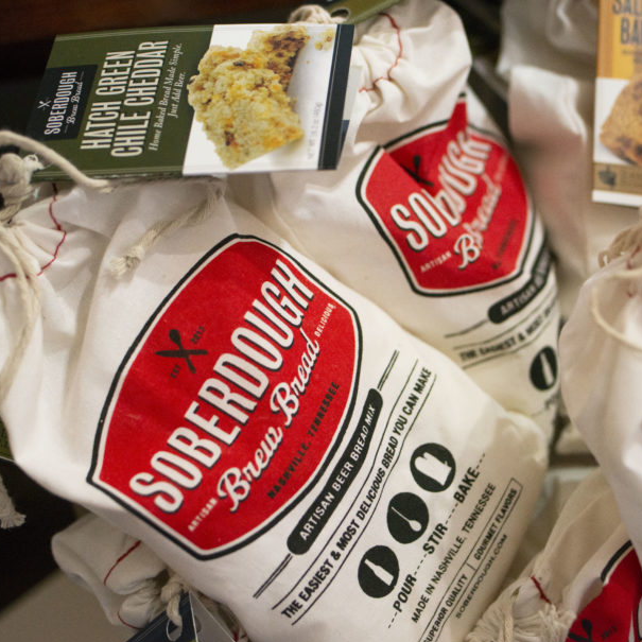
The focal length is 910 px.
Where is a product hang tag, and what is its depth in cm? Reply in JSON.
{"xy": [195, 99], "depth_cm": 34.1}
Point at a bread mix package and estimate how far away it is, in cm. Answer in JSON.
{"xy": [432, 210], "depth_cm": 40.5}
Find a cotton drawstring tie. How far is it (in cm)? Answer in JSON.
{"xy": [23, 274], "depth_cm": 31.9}
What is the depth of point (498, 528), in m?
0.398
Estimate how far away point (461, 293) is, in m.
0.413
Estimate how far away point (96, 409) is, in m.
0.326
